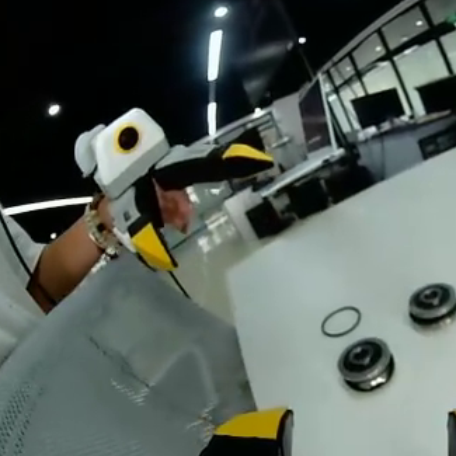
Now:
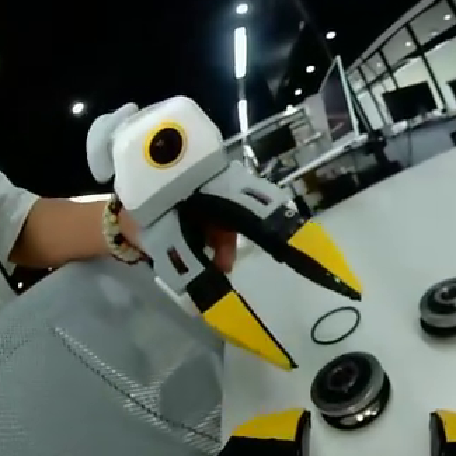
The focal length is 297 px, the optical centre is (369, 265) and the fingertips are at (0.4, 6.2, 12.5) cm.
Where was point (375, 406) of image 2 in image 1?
[383, 376]
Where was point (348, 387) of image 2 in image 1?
[366, 362]
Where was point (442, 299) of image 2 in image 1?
[425, 299]
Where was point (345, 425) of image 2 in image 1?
[363, 388]
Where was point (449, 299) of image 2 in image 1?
[430, 299]
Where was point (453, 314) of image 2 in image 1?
[433, 310]
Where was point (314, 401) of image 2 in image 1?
[341, 371]
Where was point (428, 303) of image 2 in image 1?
[415, 301]
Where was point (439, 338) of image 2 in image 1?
[423, 326]
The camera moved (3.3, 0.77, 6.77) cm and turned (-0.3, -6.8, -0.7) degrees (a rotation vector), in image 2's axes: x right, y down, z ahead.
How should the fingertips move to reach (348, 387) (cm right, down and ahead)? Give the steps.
Same point in image 1: (366, 362)
Lens distortion: small
Without the rotation = (366, 362) rotated by (0.3, 6.8, 0.7) degrees = (400, 361)
Shift in x = 400 − 348 = 52 px
Pixels from centre = 400 − 369 = 31 px
Depth = (focal length × move right − pixels from centre × move ahead) / shift = (297 × 3.3 − 31 × 6.77) / 52 = (980.1 − 209.87) / 52 = 770.23 / 52 = 14.8 cm
Right of the camera ≈ -1.1 cm
Down from the camera ≈ 6.5 cm
From the fingertips = (right, down, depth) − fingertips = (-1.1, 6.5, 14.8) − (0.4, 6.2, 12.5) = (-1.5, 0.3, 2.3) cm
Would closing now pinch that exact spot? no
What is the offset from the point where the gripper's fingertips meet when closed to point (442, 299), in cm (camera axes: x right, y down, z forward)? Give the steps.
Same point in image 1: (425, 299)
Lens distortion: small
Without the rotation = (425, 299) rotated by (0.3, 6.8, 0.7) degrees = (462, 299)
Shift in x = 462 − 442 = 20 px
Pixels from centre = 462 − 369 = 93 px
Depth = (focal length × move right − pixels from centre × move ahead) / shift = (297 × 3.3 − 93 × 6.77) / 20 = (980.1 − 629.61) / 20 = 350.49 / 20 = 17.5 cm
Right of the camera = (x − centre x) × depth / focal length = (442 − 369) × 17.5 / 297 = 4.3 cm
Down from the camera = (y − centre y) × depth / focal length = (299 − 265) × 17.5 / 297 = 2.0 cm
From the fingertips = (right, down, depth) − fingertips = (4.3, 2.0, 17.5) − (0.4, 6.2, 12.5) = (3.9, -4.2, 5.0) cm
Would closing now pinch that exact spot? no
